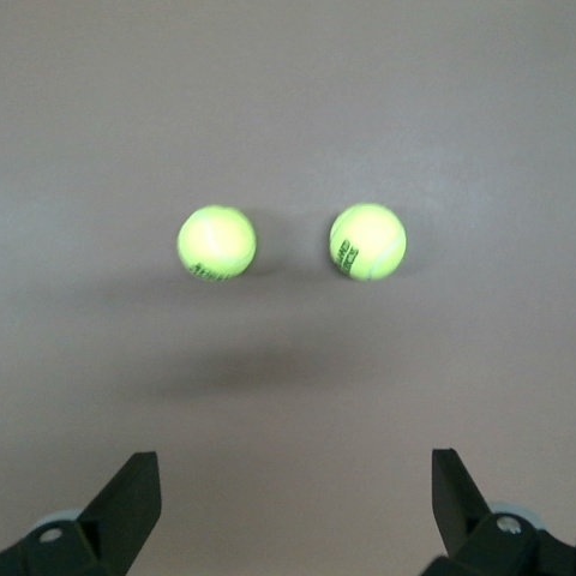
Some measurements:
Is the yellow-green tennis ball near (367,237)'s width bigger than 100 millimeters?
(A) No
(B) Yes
A
